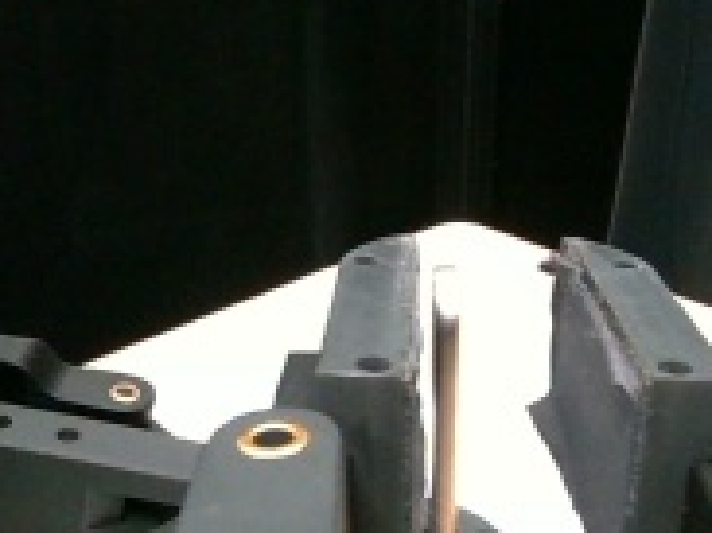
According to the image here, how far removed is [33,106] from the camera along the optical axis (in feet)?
3.893

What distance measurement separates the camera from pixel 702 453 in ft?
0.245

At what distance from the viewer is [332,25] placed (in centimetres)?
142.7

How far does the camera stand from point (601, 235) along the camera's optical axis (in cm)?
148.3

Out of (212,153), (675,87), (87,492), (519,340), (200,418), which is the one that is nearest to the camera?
(87,492)

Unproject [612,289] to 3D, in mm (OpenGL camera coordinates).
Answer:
(29, -3, -92)

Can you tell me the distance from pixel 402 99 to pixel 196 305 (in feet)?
1.682

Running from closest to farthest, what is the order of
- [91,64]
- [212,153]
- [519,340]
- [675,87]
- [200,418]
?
[200,418], [519,340], [91,64], [212,153], [675,87]

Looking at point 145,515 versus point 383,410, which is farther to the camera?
point 145,515

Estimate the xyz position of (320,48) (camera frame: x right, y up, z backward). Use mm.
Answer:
(-55, 361, -1417)

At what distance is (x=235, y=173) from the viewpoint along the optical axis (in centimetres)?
140.6

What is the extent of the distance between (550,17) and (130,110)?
698mm

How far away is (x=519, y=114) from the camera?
151.5 cm

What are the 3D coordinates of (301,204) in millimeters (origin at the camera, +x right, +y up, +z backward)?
(-92, 108, -1498)

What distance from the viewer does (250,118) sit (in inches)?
54.75

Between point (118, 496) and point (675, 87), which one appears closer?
point (118, 496)

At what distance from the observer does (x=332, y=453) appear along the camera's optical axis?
71 millimetres

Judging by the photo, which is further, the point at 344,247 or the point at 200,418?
the point at 344,247

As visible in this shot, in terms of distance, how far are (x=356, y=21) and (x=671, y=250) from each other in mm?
731

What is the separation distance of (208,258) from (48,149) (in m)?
0.319

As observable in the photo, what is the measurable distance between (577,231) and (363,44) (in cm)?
50.5

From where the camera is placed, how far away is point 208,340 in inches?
21.18

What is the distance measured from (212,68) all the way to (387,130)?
0.354 meters
